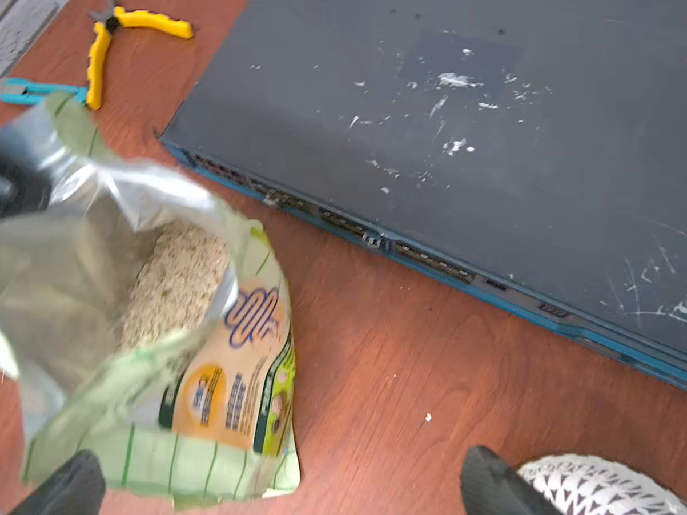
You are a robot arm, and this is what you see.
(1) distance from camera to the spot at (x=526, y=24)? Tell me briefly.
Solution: Approximately 343 millimetres.
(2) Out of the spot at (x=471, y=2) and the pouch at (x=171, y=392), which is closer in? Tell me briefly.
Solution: The pouch at (x=171, y=392).
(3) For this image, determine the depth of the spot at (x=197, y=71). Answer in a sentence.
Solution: It's 428 millimetres away.
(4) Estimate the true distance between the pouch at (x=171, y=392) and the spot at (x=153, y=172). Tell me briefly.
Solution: Estimated: 86 millimetres.
